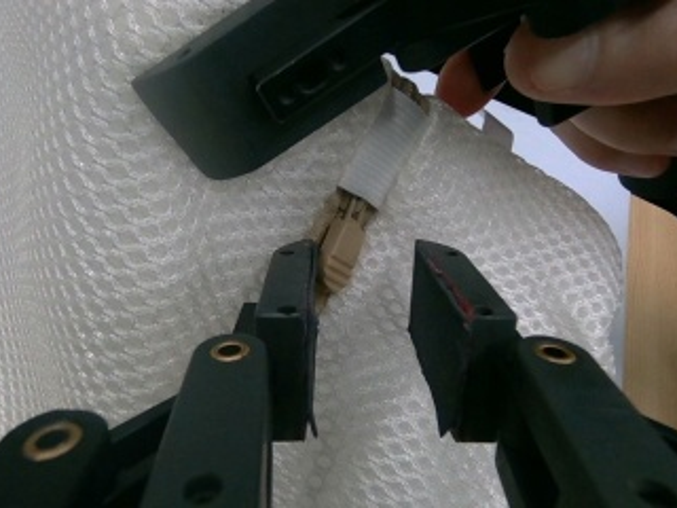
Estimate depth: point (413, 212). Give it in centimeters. 12.3 cm
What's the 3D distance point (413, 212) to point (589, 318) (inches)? 2.2 in
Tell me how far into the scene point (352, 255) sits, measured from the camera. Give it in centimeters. 11.8 cm
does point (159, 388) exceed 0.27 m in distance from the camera Nope
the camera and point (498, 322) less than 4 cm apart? Nope
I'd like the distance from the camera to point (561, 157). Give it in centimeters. 32.9 cm
